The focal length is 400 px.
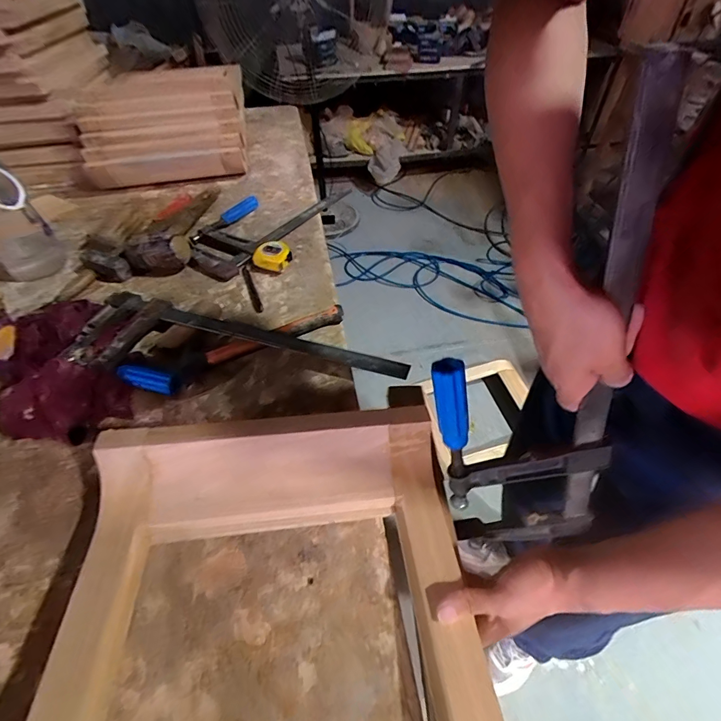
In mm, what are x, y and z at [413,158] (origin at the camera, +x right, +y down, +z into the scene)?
(352, -1338, 2629)

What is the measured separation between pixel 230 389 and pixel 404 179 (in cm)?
246.8

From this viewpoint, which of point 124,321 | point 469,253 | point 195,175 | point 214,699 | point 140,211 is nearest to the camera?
point 214,699

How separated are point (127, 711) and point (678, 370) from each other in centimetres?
59.5

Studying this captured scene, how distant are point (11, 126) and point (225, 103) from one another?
18.46 inches

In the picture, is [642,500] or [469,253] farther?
[469,253]

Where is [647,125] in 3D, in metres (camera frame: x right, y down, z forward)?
(0.180, -0.148, 0.249)

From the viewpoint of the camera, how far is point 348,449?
46.9cm

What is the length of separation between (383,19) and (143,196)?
1902 mm

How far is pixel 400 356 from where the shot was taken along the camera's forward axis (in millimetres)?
1641

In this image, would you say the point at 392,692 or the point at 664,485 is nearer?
the point at 392,692

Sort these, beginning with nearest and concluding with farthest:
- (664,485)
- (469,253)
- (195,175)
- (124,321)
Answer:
(664,485), (124,321), (195,175), (469,253)

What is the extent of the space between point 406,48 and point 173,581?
2.821 meters

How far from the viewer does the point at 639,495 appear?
1.441ft

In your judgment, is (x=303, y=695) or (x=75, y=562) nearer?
(x=303, y=695)

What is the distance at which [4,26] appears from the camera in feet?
2.272

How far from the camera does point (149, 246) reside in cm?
73.5

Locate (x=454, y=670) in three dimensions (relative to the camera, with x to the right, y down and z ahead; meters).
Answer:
(0.082, 0.272, 0.348)

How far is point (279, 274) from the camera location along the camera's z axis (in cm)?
78.3

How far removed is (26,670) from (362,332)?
144.0cm

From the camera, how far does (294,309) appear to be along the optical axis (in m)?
0.720

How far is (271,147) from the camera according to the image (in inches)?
48.90

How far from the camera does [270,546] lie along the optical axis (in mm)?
449
